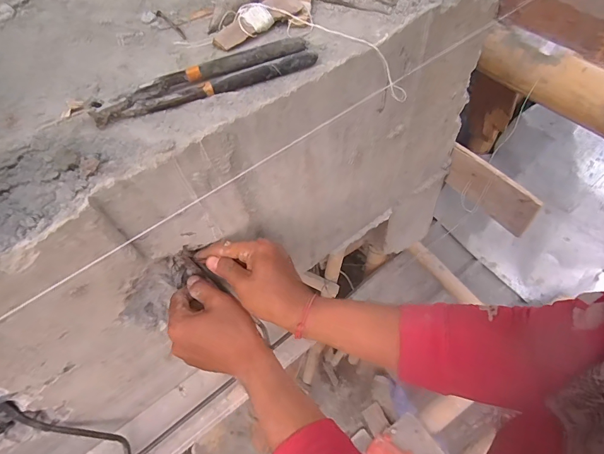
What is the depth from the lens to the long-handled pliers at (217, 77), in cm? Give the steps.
Opposite edges: (90, 116), (307, 50)
Physical size parallel to the image plane: about 22.1 cm
Size in pixels = sqrt((307 - 90)^2 + (116 - 50)^2) = 227 px
Focal length: about 370 px
Depth = focal length * physical size / size in pixels = 370 * 22.1 / 227 = 36.0 cm
